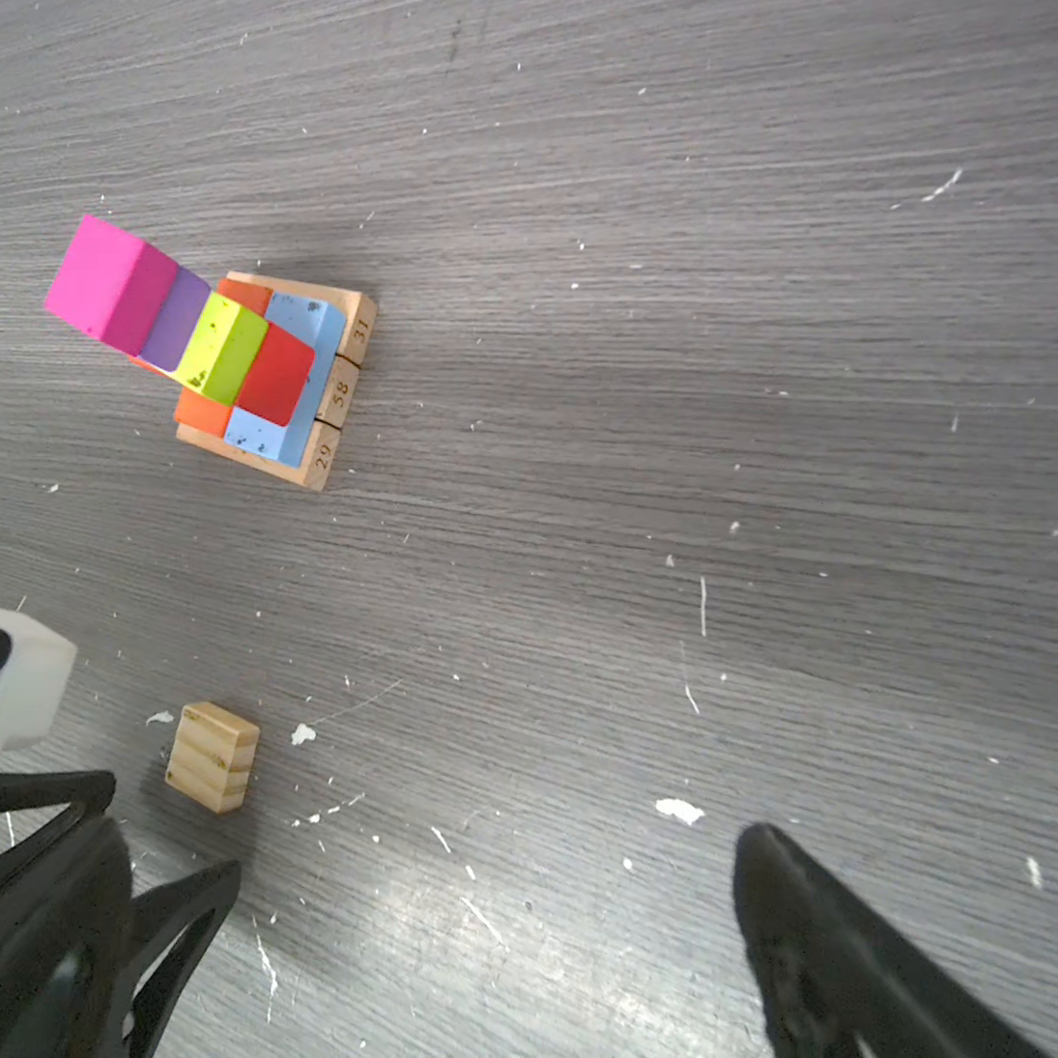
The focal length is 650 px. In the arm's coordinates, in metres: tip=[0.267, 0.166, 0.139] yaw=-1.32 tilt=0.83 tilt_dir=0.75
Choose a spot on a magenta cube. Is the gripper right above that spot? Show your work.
Magenta cube: pixel (112, 287)
Spot straight below the gripper: (613, 744)
Gap right in the picture ≈ -0.111 m
Gap up in the picture ≈ 0.122 m
Picture right, in the arm's axes = (cos(yaw), sin(yaw)) = (cos(-1.32), sin(-1.32)) = (0.248, -0.969)
Picture up, in the arm's axes = (-sin(yaw), cos(yaw)) = (0.969, 0.248)
Move = gap right * picture right + gap up * picture up = -0.111 * (0.248, -0.969) + 0.122 * (0.969, 0.248) = (0.091, 0.138) m
New position = tip + move = (0.267, 0.166) + (0.091, 0.138) = (0.358, 0.304) m
Distance to move = sqrt(0.091^2 + 0.138^2) = 0.165 m
Lined up (within 0.02 m)? 0.165 >= 0.02, so no
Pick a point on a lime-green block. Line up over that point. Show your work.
Lime-green block: pixel (221, 351)
Spot straight below the gripper: (613, 744)
Gap right in the picture ≈ -0.099 m
Gap up in the picture ≈ 0.114 m
Picture right, in the arm's axes = (cos(yaw), sin(yaw)) = (cos(-1.32), sin(-1.32)) = (0.248, -0.969)
Picture up, in the arm's axes = (-sin(yaw), cos(yaw)) = (0.969, 0.248)
Move = gap right * picture right + gap up * picture up = -0.099 * (0.248, -0.969) + 0.114 * (0.969, 0.248) = (0.086, 0.124) m
New position = tip + move = (0.267, 0.166) + (0.086, 0.124) = (0.353, 0.290) m
Distance to move = sqrt(0.086^2 + 0.124^2) = 0.151 m
Already lined up (within 0.02 m)? 0.151 >= 0.02, so no
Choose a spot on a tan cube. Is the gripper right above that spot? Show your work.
Tan cube: pixel (214, 737)
Spot straight below the gripper: (613, 744)
Gap right in the picture ≈ -0.148 m
Gap up in the picture ≈ -0.002 m
Picture right, in the arm's axes = (cos(yaw), sin(yaw)) = (cos(-1.32), sin(-1.32)) = (0.248, -0.969)
Picture up, in the arm's axes = (-sin(yaw), cos(yaw)) = (0.969, 0.248)
Move = gap right * picture right + gap up * picture up = -0.148 * (0.248, -0.969) + (-0.002) * (0.969, 0.248) = (-0.039, 0.143) m
New position = tip + move = (0.267, 0.166) + (-0.039, 0.143) = (0.228, 0.309) m
Distance to move = sqrt((-0.039)^2 + 0.143^2) = 0.148 m
Lined up (within 0.02 m)? 0.148 >= 0.02, so no
